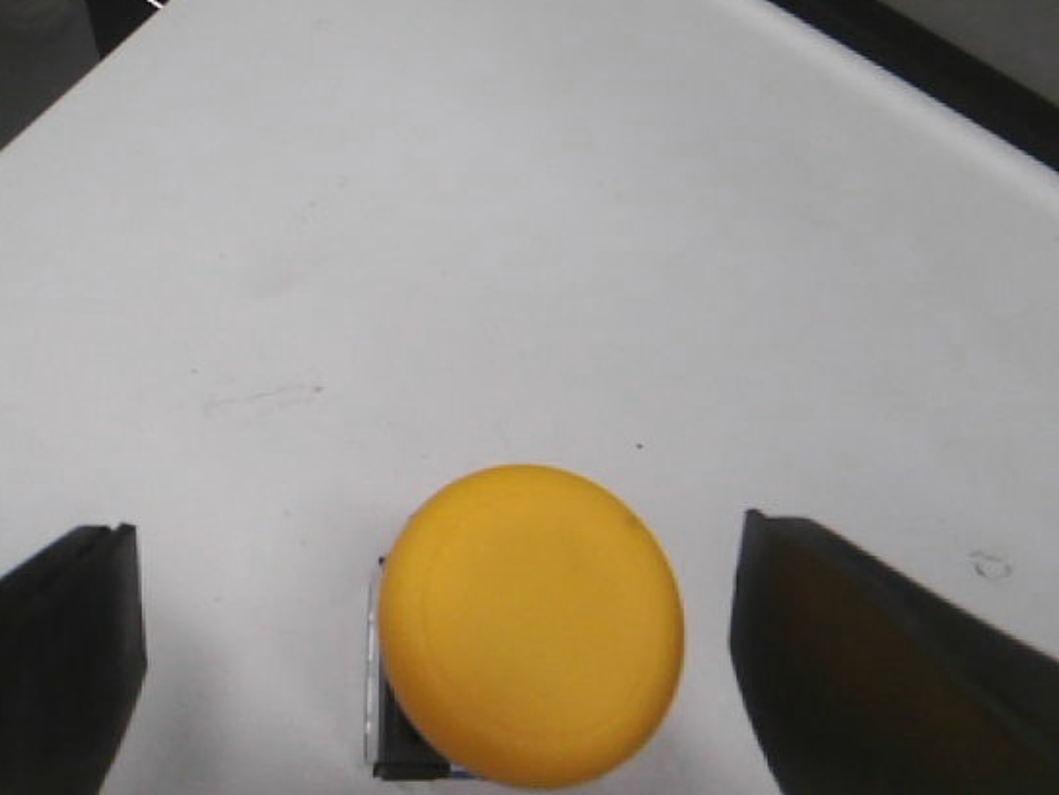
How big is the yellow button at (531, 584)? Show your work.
Physical size ≈ 3.8 cm
Edges: (531, 467), (531, 786)
Size in the image = 786 - 467 = 319 px
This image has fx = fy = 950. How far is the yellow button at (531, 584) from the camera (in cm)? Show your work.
Depth = focal length · physical size / size in the image = 950 · 3.8 / 319 = 11.3 cm
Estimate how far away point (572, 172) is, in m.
0.24
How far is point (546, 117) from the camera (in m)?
0.24
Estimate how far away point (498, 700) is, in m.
0.11
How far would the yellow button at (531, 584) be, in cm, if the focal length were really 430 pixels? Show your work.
Depth = focal length · physical size / size in the image = 430 · 3.8 / 319 = 5.1 cm
